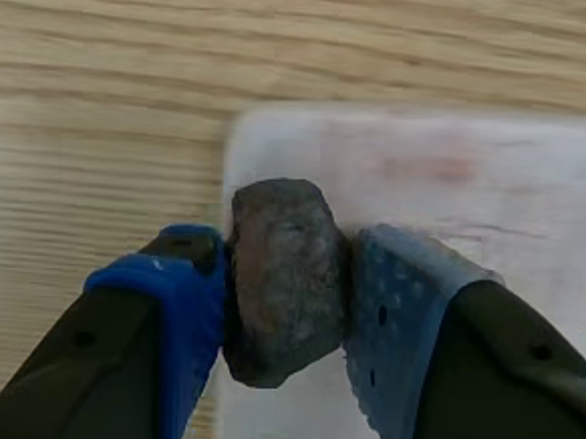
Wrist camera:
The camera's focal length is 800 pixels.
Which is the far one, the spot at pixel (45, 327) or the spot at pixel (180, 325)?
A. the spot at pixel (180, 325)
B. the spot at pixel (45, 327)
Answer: B
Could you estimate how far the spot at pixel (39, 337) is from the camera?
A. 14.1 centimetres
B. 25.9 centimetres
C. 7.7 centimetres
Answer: A
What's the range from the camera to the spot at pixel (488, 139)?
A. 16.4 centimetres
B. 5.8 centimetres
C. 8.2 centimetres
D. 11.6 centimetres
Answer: D
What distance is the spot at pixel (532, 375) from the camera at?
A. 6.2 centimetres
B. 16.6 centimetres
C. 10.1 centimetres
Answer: C
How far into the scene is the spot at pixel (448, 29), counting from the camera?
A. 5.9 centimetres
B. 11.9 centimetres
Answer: B
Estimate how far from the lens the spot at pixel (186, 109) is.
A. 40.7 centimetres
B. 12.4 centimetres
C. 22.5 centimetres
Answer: B
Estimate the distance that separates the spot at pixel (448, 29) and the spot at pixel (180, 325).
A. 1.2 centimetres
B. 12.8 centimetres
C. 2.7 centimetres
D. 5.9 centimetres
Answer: D
